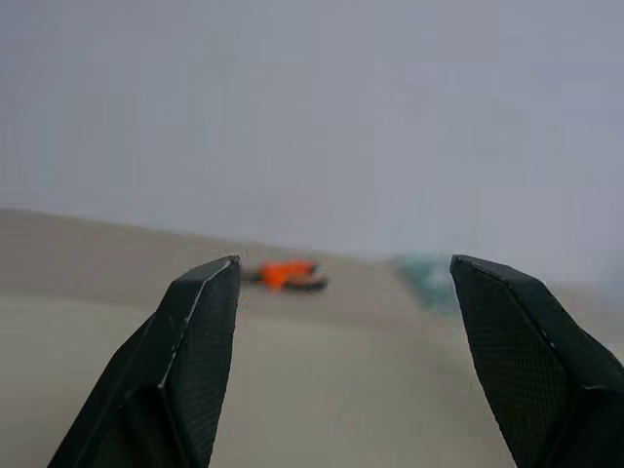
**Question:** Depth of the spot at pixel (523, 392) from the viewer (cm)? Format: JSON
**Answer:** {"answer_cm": 6.9}

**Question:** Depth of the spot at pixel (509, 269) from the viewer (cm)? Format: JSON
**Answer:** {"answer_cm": 8.4}

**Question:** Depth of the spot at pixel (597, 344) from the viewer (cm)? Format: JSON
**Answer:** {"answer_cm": 6.3}

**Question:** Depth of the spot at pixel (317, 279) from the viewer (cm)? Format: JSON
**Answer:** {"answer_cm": 54.3}

